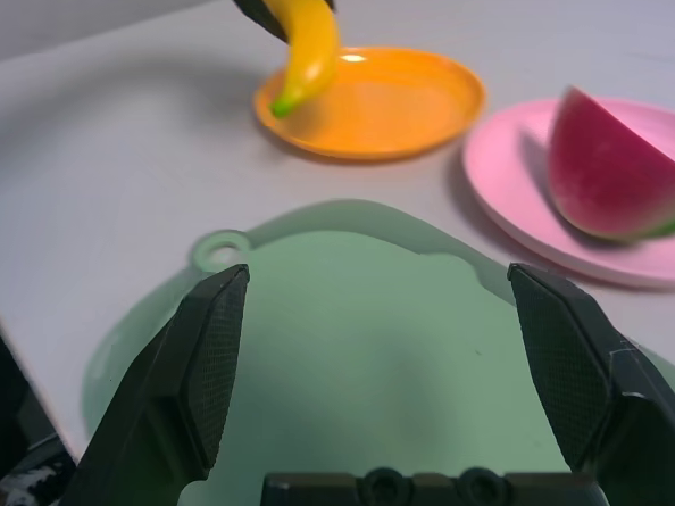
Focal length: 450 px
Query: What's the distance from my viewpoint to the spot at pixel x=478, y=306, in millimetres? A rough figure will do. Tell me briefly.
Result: Estimated at 246 millimeters.
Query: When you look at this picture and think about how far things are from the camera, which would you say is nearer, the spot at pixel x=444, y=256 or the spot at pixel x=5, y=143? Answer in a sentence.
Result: The spot at pixel x=444, y=256 sits closer.
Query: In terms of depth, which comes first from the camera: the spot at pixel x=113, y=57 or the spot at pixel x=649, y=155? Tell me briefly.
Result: Going with the spot at pixel x=649, y=155.
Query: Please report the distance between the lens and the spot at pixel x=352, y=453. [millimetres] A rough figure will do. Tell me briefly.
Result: 194 millimeters or so.
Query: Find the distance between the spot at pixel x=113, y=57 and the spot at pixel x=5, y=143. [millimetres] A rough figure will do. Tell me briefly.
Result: Roughly 184 millimeters.
